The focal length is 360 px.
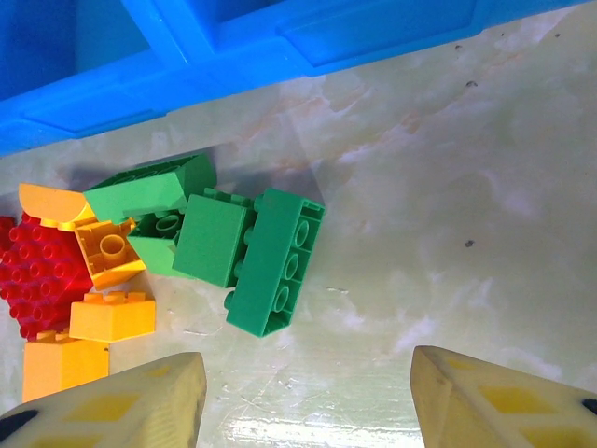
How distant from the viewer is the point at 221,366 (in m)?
0.198

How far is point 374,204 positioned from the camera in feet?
0.573

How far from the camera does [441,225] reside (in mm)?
163

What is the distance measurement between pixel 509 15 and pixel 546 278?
0.337ft

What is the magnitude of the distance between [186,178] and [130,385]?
0.411 feet

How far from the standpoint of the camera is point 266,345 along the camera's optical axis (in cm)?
18.9

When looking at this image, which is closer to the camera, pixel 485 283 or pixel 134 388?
pixel 134 388

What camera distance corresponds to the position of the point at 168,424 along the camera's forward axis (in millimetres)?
71

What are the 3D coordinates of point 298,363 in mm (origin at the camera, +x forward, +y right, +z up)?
(182, -2, -70)

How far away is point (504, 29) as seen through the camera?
16.0 centimetres

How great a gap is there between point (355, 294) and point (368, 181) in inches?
2.16

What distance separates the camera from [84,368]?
0.212 meters

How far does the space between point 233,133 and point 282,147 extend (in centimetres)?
3.3

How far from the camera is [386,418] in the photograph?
0.165m

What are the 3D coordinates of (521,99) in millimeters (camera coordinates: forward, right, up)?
(155, 95, 54)

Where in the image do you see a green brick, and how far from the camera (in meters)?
(275,261), 0.157 meters

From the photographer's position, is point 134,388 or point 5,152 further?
point 5,152

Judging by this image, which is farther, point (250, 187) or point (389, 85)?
point (250, 187)
